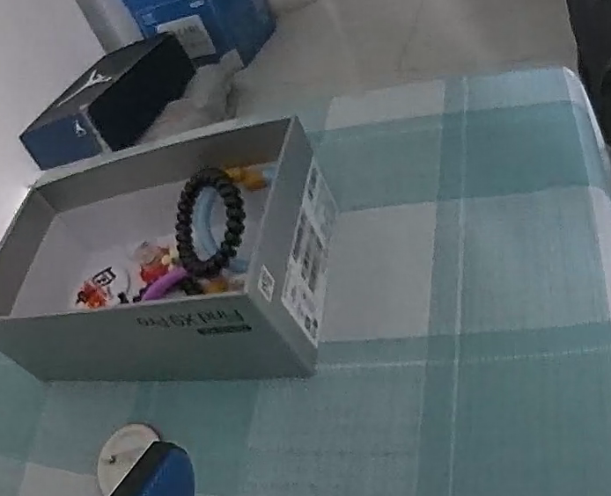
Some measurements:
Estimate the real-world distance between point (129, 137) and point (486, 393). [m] approx. 1.017 m
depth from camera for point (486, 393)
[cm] approx. 18.8 cm
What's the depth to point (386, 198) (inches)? approx. 10.8 in
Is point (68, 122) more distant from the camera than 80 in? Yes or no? no
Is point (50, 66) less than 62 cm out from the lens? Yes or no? no
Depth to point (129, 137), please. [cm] approx. 106.4 cm
